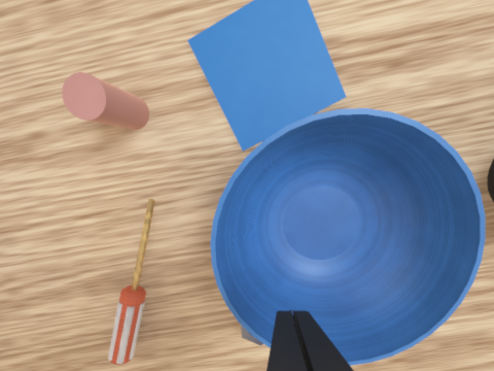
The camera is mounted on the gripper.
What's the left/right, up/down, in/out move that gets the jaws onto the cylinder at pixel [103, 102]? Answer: left by 0.104 meters, up by 0.093 meters, forward by 0.067 meters
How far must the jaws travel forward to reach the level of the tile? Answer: around 0.119 meters
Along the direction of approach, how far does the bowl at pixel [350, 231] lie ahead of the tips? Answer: around 0.113 meters
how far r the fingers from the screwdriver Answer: around 0.171 meters
